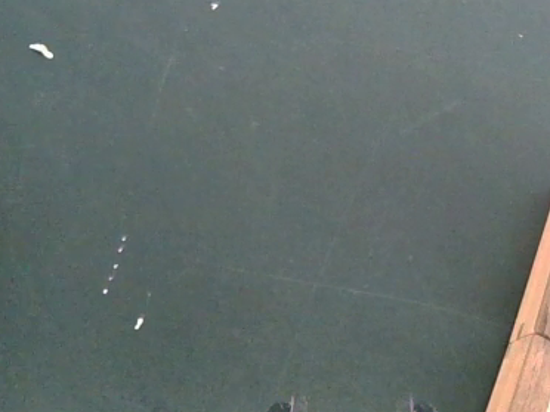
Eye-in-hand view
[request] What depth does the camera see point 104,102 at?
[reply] 31.3 cm
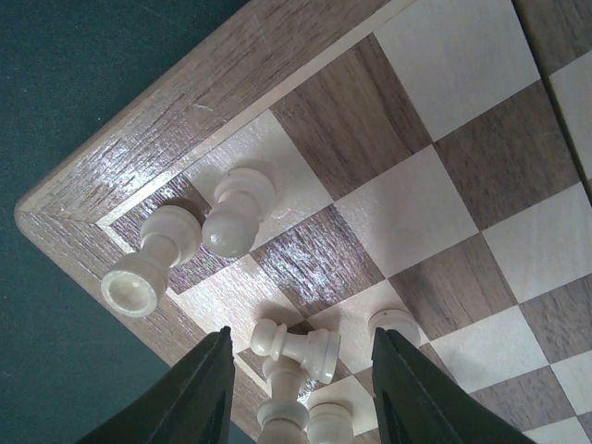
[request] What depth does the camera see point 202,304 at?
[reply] 11.9 cm
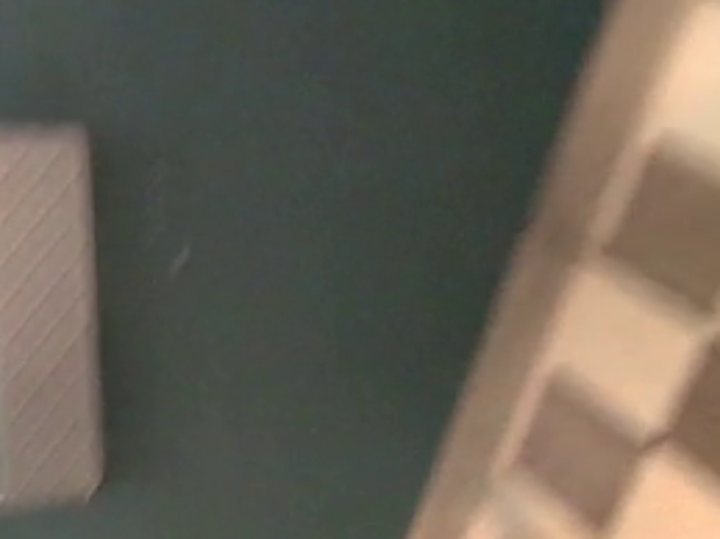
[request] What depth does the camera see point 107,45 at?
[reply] 46.6 cm
